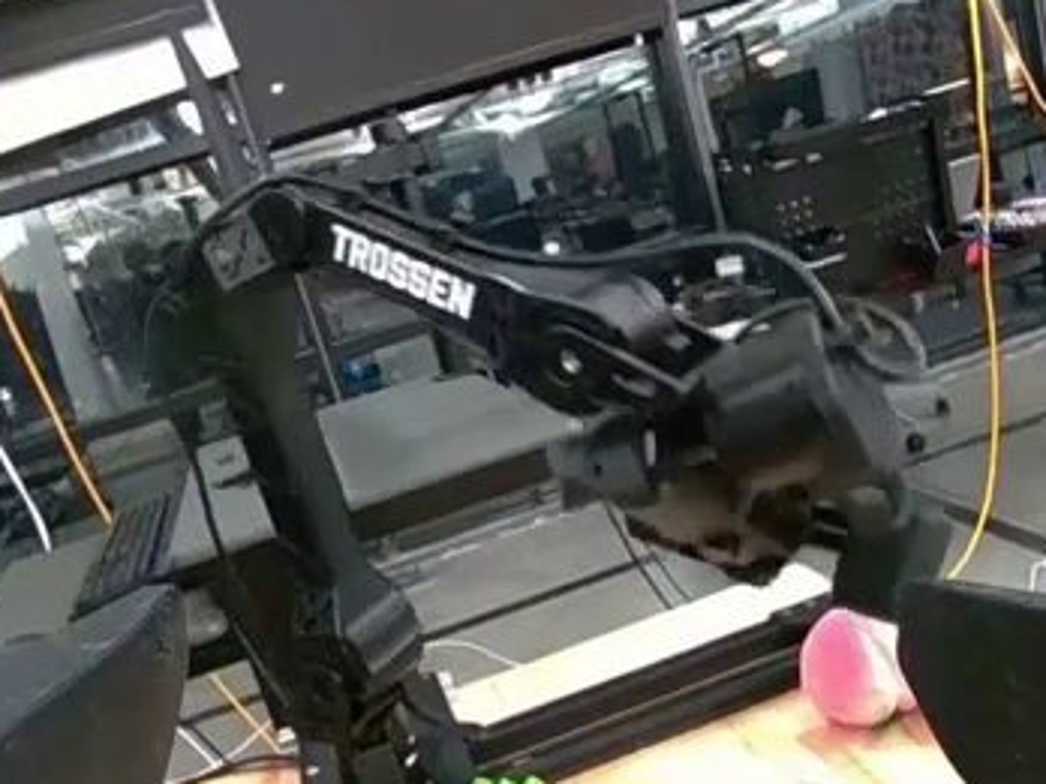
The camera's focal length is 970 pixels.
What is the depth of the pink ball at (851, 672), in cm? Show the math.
Actual size ≈ 7.6 cm
Endpoints: (835, 610), (865, 726)
Size in pixels = sqrt((865 - 835)^2 + (726 - 610)^2) = 120 px
Depth = focal length * actual size / size in pixels = 970 * 7.6 / 120 = 61.4 cm
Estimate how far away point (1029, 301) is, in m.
4.14
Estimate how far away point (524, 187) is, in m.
3.70
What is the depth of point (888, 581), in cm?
51.0
